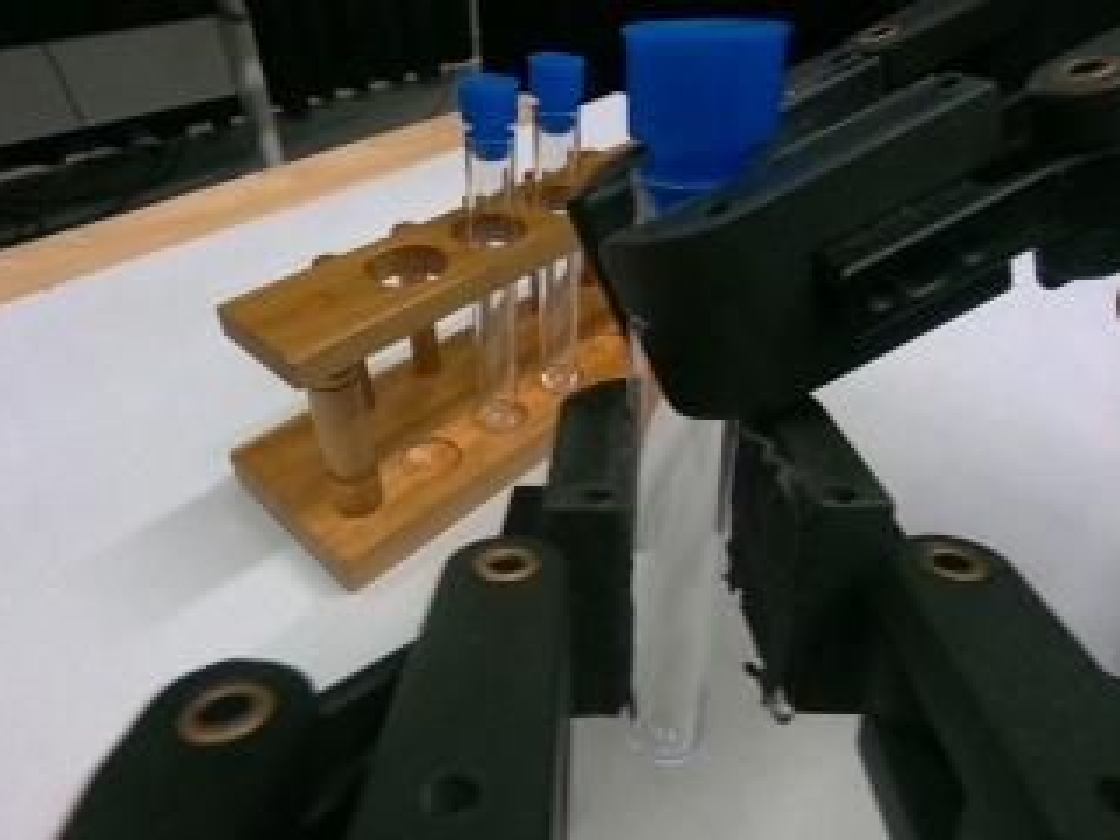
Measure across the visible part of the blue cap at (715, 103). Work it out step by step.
Actual span ≈ 1.3 cm
Opposite edges: (631, 103), (778, 103)
Apparent span = 778 − 631 = 147 px
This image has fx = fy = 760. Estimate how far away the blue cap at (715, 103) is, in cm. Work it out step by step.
Distance from the camera = focal length × actual span ÷ apparent span = 760 × 1.3 ÷ 147 = 6.7 cm
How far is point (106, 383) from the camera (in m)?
0.295
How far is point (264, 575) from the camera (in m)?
0.231
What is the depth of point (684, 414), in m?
0.078
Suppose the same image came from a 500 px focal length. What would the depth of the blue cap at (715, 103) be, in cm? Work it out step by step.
Distance from the camera = focal length × actual span ÷ apparent span = 500 × 1.3 ÷ 147 = 4.4 cm
